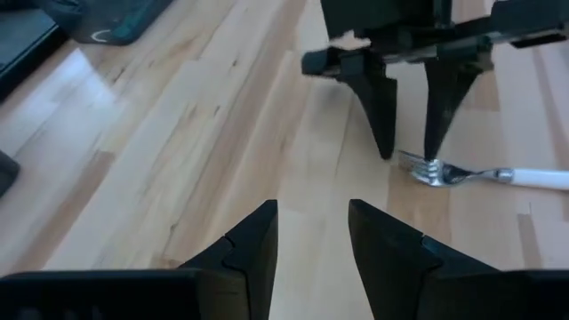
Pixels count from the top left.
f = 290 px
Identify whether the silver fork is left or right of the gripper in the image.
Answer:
right
